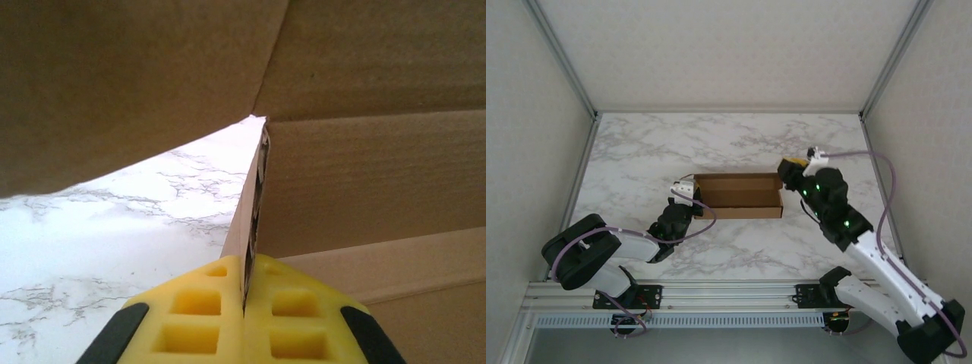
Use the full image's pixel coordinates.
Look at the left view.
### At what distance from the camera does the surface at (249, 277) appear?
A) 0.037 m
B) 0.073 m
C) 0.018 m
B

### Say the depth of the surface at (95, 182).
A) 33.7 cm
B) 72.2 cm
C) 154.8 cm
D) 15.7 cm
A

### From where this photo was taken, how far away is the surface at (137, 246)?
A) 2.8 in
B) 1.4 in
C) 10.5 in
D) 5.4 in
C

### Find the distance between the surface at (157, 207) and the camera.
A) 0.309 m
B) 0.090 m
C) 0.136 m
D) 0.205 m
A

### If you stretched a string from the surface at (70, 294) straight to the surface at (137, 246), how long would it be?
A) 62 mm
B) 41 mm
A

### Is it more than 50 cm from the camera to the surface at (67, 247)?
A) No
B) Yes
A

